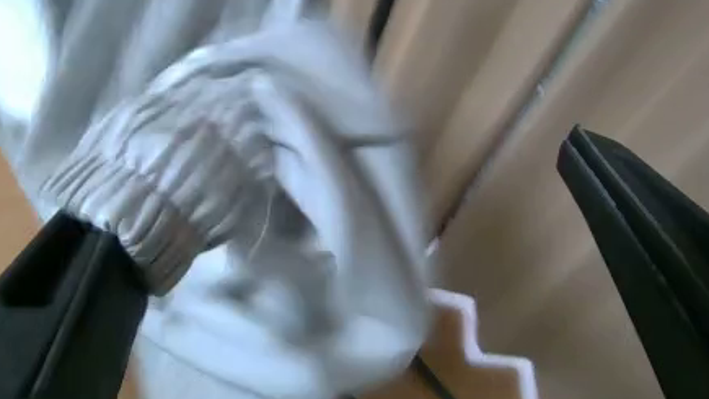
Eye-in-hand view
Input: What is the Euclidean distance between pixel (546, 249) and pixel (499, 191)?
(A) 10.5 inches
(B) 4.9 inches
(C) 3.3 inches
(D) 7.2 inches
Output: (B) 4.9 inches
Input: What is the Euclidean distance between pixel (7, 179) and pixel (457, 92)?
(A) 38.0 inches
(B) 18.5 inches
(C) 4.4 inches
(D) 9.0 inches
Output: (A) 38.0 inches
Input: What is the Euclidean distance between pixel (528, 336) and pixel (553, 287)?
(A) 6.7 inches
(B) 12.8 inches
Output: (A) 6.7 inches
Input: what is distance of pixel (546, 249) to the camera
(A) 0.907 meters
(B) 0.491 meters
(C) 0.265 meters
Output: (A) 0.907 meters
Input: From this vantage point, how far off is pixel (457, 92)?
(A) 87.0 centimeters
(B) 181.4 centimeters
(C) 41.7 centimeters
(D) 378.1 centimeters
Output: (A) 87.0 centimeters
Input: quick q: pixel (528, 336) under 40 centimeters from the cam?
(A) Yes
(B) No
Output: (B) No
